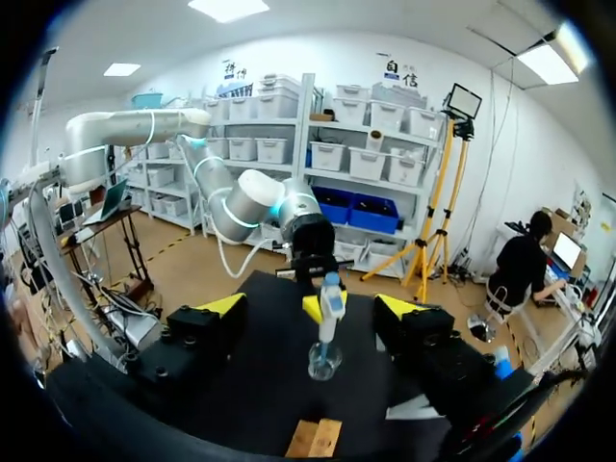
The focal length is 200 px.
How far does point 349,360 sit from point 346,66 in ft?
7.797

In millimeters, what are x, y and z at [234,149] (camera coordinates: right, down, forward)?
(-776, -751, 1831)

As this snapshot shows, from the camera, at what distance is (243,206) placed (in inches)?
15.71

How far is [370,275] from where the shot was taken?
1836 mm

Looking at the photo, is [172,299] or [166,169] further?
[166,169]

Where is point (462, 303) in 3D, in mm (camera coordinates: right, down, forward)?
(1544, 811, 1546)

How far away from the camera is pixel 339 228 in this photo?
205.4cm

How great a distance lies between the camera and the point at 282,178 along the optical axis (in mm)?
2052

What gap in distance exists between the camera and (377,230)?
1.655 meters

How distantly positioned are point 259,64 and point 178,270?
2516 mm

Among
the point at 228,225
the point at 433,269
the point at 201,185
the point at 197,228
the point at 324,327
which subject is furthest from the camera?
the point at 197,228

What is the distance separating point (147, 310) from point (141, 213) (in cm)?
257.5

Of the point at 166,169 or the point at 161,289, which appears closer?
the point at 161,289

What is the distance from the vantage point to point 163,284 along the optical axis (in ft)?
4.730

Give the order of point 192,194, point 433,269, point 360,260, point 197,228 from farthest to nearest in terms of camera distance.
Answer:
point 197,228 > point 192,194 > point 433,269 > point 360,260

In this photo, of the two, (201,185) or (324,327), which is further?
(201,185)

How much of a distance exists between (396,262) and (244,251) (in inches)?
64.56

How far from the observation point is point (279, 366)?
14.84 inches

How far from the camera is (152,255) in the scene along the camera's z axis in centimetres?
177.5

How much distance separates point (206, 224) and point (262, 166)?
44.04 inches

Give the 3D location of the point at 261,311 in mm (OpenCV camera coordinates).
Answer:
(-144, 246, 529)

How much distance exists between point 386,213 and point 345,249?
0.521 m

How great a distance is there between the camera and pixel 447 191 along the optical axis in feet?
5.977
